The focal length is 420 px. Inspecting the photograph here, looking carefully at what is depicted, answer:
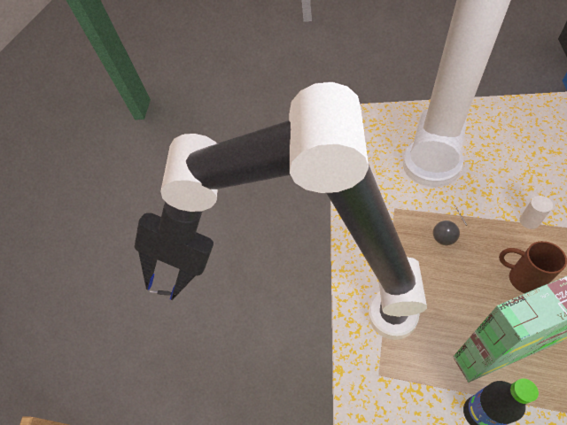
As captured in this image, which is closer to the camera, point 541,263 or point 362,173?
point 362,173

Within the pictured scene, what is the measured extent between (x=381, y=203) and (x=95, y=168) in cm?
239.6

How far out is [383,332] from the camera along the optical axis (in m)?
0.840

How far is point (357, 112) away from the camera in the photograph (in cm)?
41.7

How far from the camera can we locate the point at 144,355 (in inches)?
73.43

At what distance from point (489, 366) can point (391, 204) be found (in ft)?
1.473

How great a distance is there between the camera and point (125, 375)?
182.6cm

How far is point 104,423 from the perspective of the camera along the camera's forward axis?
1729mm

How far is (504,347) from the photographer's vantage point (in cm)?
61.2

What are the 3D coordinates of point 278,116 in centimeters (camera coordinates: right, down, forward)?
(-3.1, -59.6, 257.9)

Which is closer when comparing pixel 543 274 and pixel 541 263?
pixel 543 274

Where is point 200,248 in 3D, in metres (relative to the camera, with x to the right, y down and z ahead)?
(-0.133, 0.057, 0.669)

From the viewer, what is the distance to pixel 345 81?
2.678 m

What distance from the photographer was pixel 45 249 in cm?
224.7

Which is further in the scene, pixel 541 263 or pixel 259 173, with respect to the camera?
pixel 541 263

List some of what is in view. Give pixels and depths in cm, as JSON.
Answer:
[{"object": "cylinder", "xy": [536, 212], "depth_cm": 90.4}, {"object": "box", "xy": [547, 315], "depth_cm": 57.2}, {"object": "bottle", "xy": [500, 403], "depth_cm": 62.9}]

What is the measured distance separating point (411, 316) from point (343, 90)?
22.67 inches

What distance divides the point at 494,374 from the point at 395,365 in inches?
7.22
